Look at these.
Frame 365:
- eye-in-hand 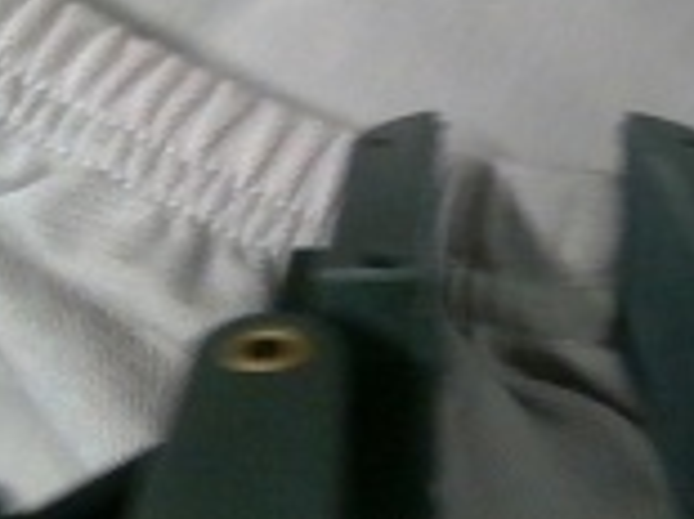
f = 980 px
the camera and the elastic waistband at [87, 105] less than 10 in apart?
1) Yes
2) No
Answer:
1
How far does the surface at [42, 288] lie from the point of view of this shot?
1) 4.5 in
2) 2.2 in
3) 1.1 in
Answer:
1
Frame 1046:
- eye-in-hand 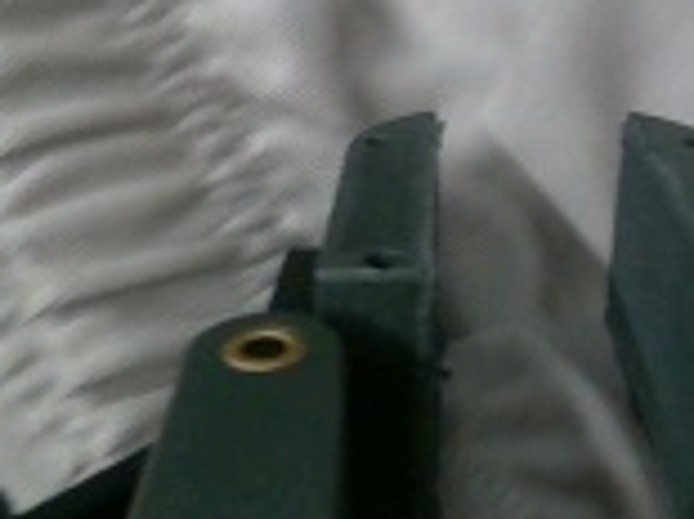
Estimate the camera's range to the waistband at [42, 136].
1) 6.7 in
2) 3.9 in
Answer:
2
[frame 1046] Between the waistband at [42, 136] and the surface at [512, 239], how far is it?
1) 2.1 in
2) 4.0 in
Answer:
1
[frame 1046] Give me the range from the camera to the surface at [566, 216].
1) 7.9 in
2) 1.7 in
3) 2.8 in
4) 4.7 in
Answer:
4
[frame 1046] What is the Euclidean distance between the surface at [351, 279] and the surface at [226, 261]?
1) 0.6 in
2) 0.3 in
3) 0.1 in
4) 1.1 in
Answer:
4
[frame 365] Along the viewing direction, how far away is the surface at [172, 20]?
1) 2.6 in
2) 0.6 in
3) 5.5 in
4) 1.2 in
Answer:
3
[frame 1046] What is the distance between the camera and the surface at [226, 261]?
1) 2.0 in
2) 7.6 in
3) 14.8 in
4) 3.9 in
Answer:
4
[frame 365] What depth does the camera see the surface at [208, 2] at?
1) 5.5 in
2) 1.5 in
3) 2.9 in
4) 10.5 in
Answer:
1
